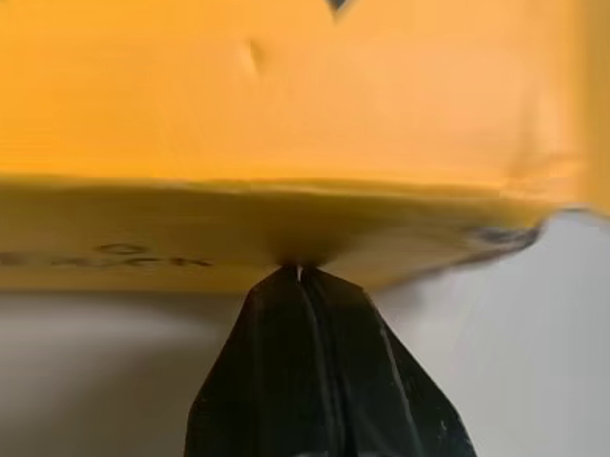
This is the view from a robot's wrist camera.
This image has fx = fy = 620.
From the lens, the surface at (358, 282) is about 4 inches away.
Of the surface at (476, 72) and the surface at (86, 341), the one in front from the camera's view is the surface at (476, 72).
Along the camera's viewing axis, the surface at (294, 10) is 3 inches out.
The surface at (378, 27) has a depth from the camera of 3 inches.
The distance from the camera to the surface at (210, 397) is 3 inches.
